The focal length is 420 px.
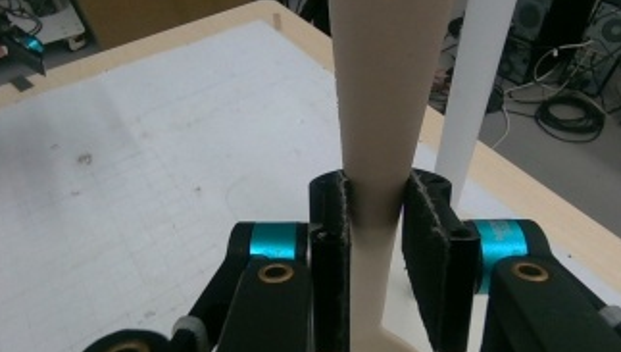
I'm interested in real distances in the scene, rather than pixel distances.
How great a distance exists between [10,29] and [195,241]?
27.5 cm

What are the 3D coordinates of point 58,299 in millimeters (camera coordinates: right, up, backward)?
(-229, -113, -386)

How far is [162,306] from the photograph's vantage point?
0.37m

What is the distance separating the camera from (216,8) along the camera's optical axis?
6.560 ft

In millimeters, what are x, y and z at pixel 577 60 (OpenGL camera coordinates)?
(966, 417, -1466)

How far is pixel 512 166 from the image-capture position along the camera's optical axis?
1.549ft

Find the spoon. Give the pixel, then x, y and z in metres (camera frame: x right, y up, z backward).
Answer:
(391, 75), at (0.014, 0.017, -0.073)

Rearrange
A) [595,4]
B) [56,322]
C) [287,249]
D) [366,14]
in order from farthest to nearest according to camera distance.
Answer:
[595,4]
[56,322]
[287,249]
[366,14]

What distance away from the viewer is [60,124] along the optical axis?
22.21 inches

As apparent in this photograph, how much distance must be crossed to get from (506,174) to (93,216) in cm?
44.9

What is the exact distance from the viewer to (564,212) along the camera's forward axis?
412 mm

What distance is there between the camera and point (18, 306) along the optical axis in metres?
0.38

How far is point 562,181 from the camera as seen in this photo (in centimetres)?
124.3

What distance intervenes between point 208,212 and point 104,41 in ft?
5.77

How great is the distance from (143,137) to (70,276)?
7.69 inches

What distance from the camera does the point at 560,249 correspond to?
0.38 meters

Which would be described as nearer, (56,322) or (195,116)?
(56,322)

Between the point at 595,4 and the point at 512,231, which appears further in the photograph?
the point at 595,4
